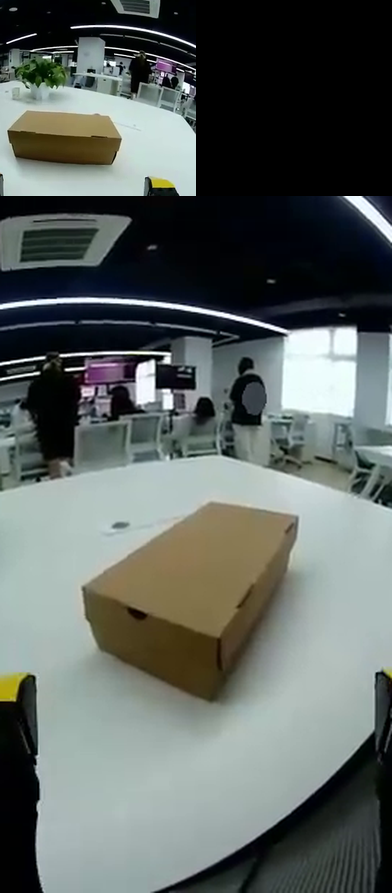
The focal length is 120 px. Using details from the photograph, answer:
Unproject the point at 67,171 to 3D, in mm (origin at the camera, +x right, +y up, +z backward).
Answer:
(-72, -187, -268)

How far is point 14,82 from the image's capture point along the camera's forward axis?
5.136 ft

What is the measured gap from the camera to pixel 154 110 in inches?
37.86

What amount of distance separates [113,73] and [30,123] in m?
5.761

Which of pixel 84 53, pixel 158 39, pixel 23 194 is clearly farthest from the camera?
pixel 84 53

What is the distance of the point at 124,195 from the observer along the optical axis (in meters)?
0.221

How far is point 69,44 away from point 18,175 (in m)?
6.333

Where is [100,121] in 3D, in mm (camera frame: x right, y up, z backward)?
(8, -72, -381)

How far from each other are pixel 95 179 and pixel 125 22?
4410 mm

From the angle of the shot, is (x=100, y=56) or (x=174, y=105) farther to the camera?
(x=100, y=56)

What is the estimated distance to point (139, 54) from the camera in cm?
276.6

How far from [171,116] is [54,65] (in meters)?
0.996

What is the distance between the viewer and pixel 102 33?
517.2cm

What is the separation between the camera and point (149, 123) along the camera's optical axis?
2.227ft

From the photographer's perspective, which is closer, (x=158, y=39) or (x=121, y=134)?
(x=121, y=134)

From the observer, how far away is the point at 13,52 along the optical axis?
4897 millimetres

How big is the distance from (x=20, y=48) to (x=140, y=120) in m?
6.645

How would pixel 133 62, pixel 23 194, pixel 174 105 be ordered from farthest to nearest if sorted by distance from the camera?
pixel 133 62 > pixel 174 105 > pixel 23 194

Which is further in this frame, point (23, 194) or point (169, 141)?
point (169, 141)

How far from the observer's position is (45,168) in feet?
0.851

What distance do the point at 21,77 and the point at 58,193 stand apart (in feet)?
2.514

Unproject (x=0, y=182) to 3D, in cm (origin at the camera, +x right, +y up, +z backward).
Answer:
(-8.1, -7.1, -6.3)

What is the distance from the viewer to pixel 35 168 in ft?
0.818
